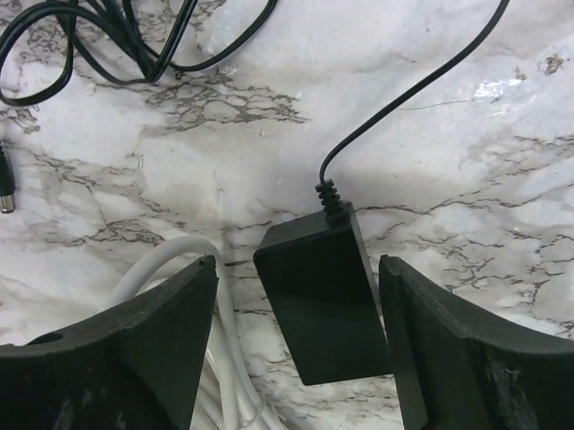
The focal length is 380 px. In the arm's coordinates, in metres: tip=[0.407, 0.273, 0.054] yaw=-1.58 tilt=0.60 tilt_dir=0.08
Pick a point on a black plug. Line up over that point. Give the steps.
Black plug: at (310, 259)
Where the gripper would land: (301, 260)
Gap right in the image ≈ 0.004 m
Gap up in the image ≈ 0.000 m
Image right, in the arm's axes = (cos(yaw), sin(yaw)) = (cos(-1.58), sin(-1.58)) = (-0.009, -1.000)
Image up, in the arm's axes = (-sin(yaw), cos(yaw)) = (1.000, -0.009)
Move = gap right * image right + gap up * image up = 0.004 * (-0.009, -1.000) + 0.000 * (1.000, -0.009) = (0.000, -0.004) m
New position = tip + move = (0.407, 0.273) + (0.000, -0.004) = (0.407, 0.269) m
Length of the move = sqrt(0.000^2 + (-0.004)^2) = 0.004 m
Lined up already (within 0.02 m)? 0.004 < 0.02, so yes
